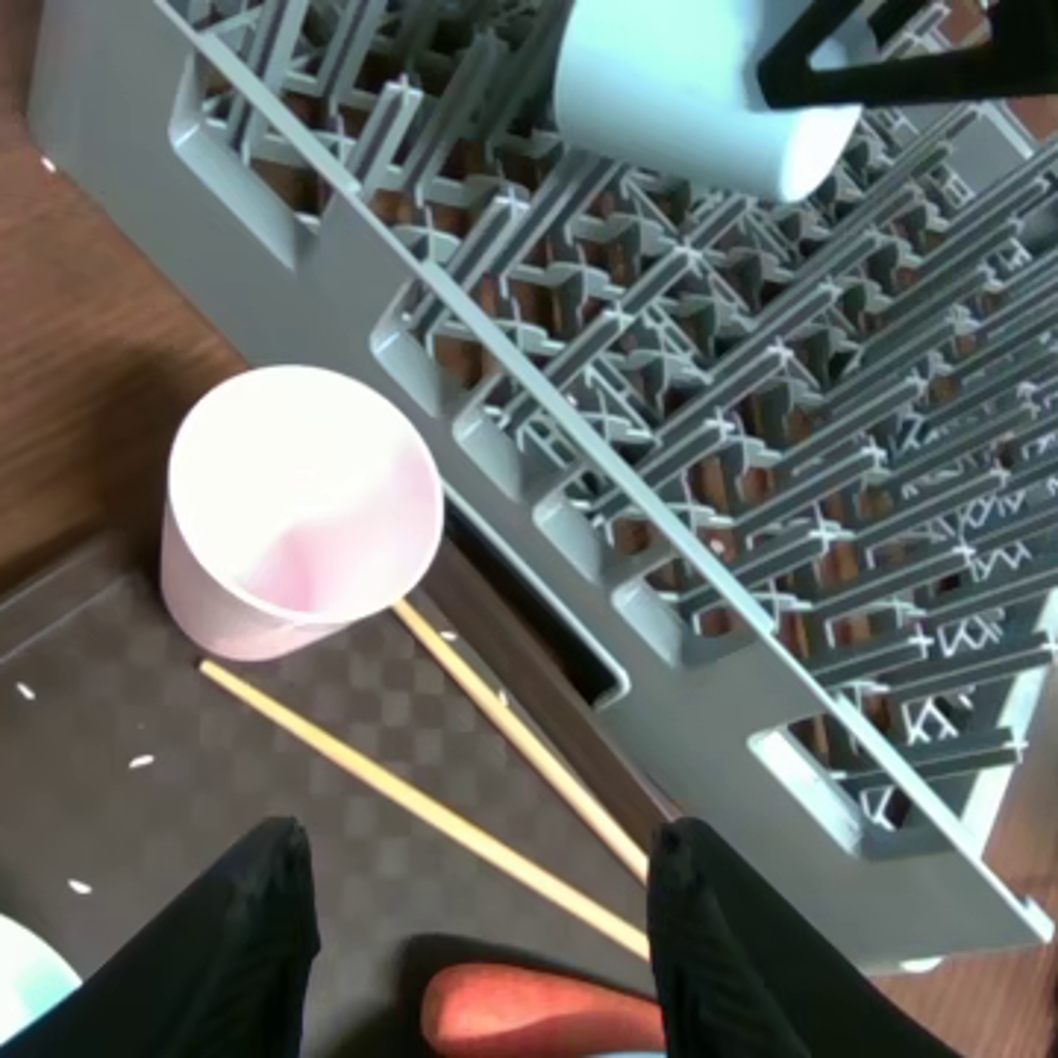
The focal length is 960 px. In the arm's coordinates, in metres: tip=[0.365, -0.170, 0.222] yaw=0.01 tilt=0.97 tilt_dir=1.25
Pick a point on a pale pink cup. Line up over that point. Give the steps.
Pale pink cup: pixel (301, 551)
Spot straight below the gripper: (152, 939)
Gap right in the image: about 0.027 m
Gap up in the image: about 0.122 m
Image right, in the arm's axes = (cos(yaw), sin(yaw)) = (cos(0.01), sin(0.01)) = (1.000, 0.010)
Image up, in the arm's axes = (-sin(yaw), cos(yaw)) = (-0.010, 1.000)
Move = gap right * image right + gap up * image up = 0.027 * (1.000, 0.010) + 0.122 * (-0.010, 1.000) = (0.026, 0.122) m
New position = tip + move = (0.365, -0.170) + (0.026, 0.122) = (0.391, -0.048) m
Distance to move = sqrt(0.026^2 + 0.122^2) = 0.125 m
Lined up to begin with (within 0.02 m)? 0.125 >= 0.02, so no
